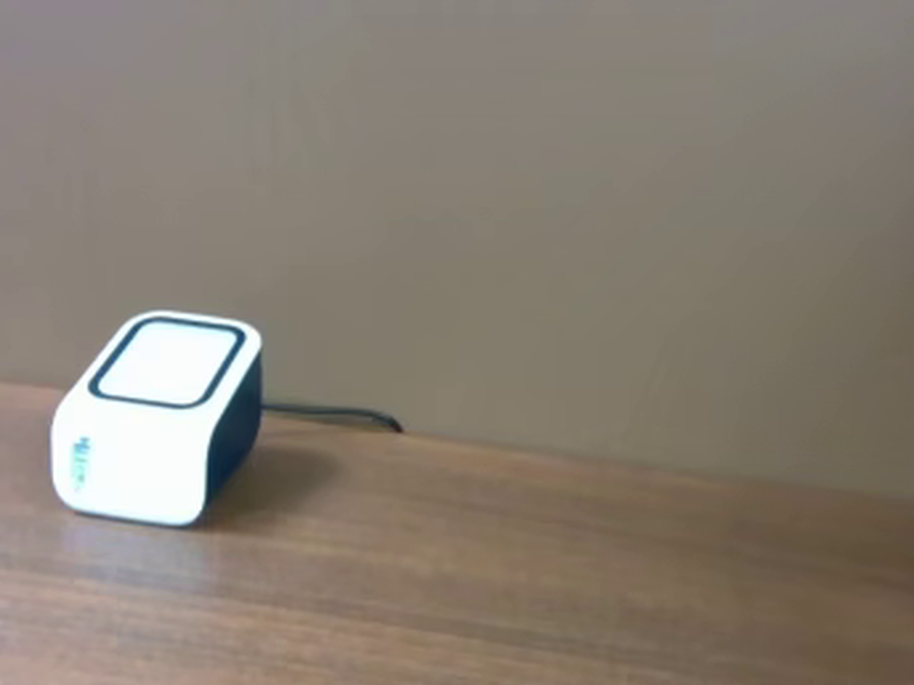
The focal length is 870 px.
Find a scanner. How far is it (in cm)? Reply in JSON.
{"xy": [163, 420], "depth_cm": 47.1}
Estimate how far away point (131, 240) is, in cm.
59.7
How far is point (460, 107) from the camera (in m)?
0.542
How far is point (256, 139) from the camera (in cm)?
56.1
